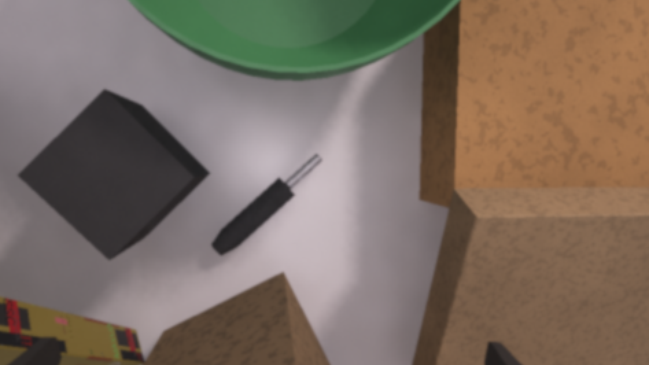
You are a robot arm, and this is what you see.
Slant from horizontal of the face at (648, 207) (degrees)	63
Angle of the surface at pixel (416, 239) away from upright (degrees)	90
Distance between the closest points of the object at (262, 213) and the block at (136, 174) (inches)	0.8
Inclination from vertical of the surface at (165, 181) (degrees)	90
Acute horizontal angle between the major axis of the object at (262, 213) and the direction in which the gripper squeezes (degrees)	42
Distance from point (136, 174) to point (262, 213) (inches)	2.0
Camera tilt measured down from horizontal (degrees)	82
